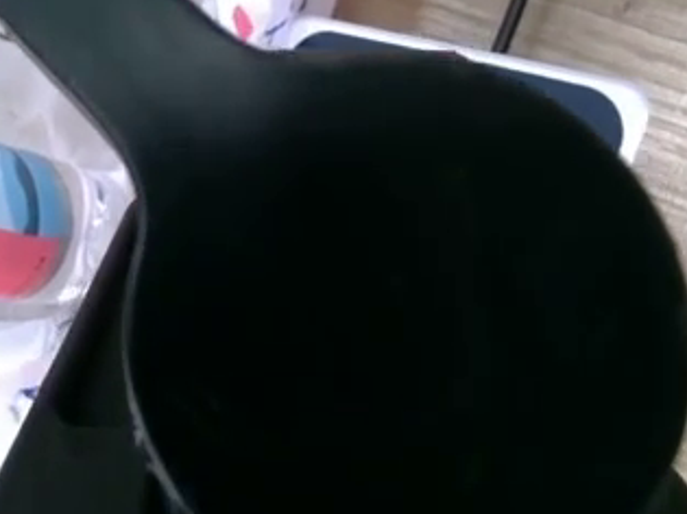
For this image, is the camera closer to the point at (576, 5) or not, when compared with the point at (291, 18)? no
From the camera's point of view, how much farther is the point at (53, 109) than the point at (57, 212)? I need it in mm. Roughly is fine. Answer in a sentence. The point at (53, 109) sits 53 mm further back.
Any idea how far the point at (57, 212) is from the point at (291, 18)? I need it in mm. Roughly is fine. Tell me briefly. Close to 101 mm.
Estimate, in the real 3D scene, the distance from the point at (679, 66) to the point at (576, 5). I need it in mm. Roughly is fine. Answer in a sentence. It comes to 36 mm.
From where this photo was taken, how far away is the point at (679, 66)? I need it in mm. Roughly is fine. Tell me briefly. Approximately 232 mm.
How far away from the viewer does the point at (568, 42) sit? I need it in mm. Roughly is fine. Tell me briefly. Estimated at 242 mm.
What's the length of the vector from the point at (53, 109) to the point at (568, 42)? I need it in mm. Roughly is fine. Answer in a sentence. I get 195 mm.
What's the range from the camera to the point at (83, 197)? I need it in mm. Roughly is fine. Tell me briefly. Approximately 245 mm.
